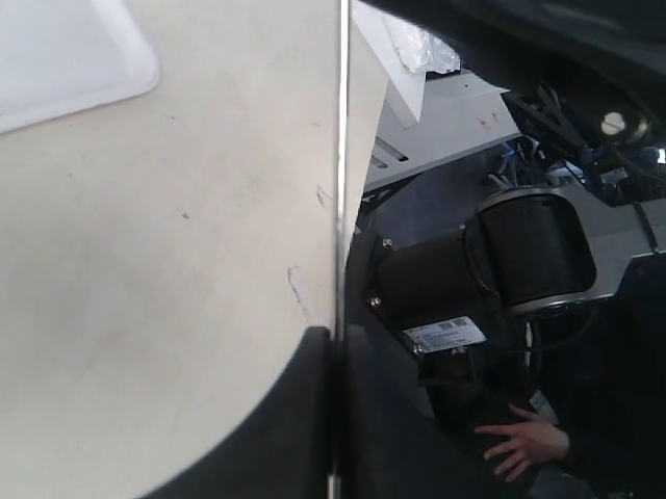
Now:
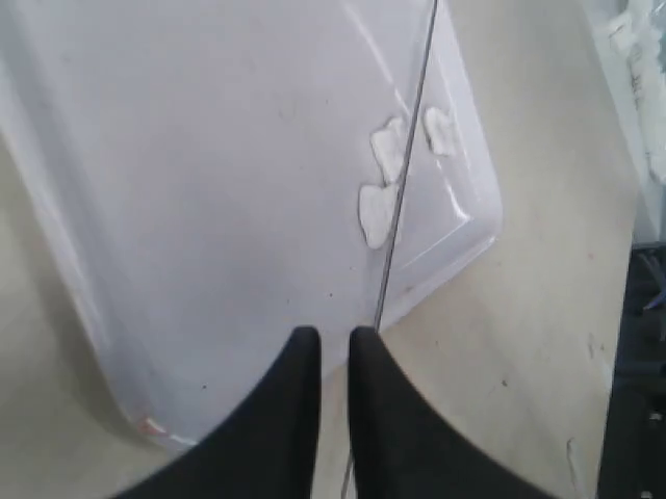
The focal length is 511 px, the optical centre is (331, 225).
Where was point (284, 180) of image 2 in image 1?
out of view
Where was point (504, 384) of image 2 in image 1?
[185, 216]
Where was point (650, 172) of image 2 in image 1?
[402, 64]
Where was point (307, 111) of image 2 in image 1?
out of view
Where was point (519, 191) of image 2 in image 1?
[200, 56]
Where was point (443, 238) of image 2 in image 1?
[69, 80]
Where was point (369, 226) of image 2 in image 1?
out of view
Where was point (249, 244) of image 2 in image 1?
out of view
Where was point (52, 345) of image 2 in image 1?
out of view
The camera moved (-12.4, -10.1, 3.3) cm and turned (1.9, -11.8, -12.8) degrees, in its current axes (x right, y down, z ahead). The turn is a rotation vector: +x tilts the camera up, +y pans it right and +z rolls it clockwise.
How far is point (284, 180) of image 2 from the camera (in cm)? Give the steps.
Match in image 1: out of view, so can't triangulate
Estimated depth ~ 19.9 cm
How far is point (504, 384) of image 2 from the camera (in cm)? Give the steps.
Match in image 1: (185, 216)
Lens distortion: small
Without the rotation = (185, 216) rotated by (-1.9, 11.8, 12.8) degrees = (297, 213)
Shift in x = 297 - 504 = -207 px
Pixels from centre = 297 - 331 = -34 px
Depth = (focal length * move right - pixels from centre * move ahead) / shift = (511 * (-12.4) - (-34) * 3.3) / (-207) = (-6336.4 - (-112.2)) / (-207) = -6224.2 / (-207) = 30.1 cm
